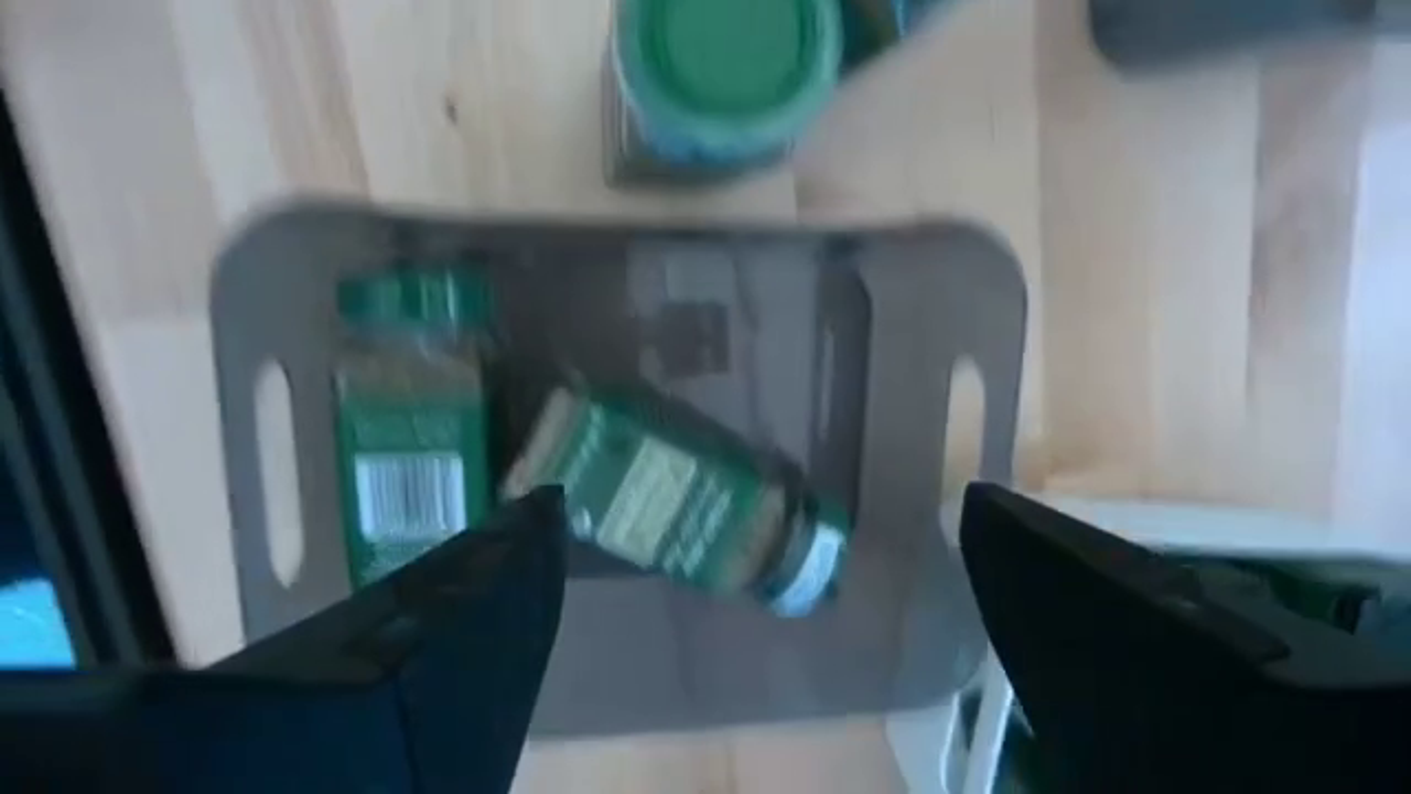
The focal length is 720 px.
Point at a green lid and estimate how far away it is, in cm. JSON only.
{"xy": [437, 298], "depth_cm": 21.6}
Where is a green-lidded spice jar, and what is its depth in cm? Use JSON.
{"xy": [408, 382], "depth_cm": 20.5}
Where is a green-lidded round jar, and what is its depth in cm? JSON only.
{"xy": [722, 65], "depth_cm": 14.1}
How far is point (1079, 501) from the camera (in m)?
0.29
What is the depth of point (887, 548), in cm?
28.5
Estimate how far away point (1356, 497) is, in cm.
32.1
